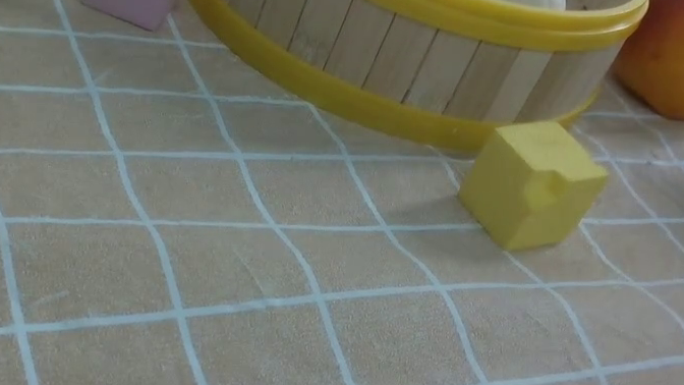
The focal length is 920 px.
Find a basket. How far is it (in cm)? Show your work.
Location: (438, 63)
Edges: (207, 24), (636, 24)
Apparent span = 636 - 207 = 429 px
True span ~ 18.2 cm
Depth = focal length * true span / apparent span = 920 * 18.2 / 429 = 39.0 cm
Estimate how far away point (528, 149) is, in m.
0.339
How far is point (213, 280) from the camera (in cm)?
29.5
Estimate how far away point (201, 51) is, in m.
0.387
